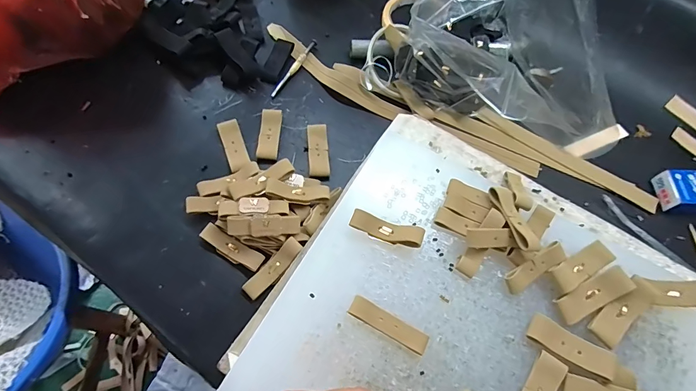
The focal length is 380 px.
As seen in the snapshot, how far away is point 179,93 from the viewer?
419 millimetres

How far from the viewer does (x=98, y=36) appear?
0.38 metres

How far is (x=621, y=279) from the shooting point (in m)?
0.30

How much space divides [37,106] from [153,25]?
0.15m

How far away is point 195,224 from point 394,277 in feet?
0.62

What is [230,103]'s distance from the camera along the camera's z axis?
420 millimetres

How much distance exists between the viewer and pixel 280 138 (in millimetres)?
403

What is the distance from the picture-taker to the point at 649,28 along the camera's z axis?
1.522 feet

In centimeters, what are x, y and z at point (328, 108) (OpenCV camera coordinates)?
(-2.2, -9.8, 42.8)

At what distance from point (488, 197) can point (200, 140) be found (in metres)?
0.29

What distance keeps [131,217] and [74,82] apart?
18.2cm

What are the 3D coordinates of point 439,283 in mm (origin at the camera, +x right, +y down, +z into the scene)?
(72, 70, 303)

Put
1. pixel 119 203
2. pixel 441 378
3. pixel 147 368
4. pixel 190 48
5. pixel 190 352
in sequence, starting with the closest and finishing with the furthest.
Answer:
1. pixel 441 378
2. pixel 190 352
3. pixel 119 203
4. pixel 190 48
5. pixel 147 368

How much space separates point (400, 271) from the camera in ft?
1.00

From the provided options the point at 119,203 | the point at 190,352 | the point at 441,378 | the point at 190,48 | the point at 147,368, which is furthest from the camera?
the point at 147,368

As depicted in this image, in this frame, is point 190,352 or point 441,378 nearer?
point 441,378

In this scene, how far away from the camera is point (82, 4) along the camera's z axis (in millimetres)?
355

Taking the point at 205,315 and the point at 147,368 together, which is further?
the point at 147,368

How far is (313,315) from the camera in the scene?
11.20 inches

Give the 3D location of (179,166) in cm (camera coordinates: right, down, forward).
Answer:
(-16.8, -2.9, 38.1)

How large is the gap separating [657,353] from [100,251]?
463mm

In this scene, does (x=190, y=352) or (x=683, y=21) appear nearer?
(x=190, y=352)

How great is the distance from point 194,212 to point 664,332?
0.40 m
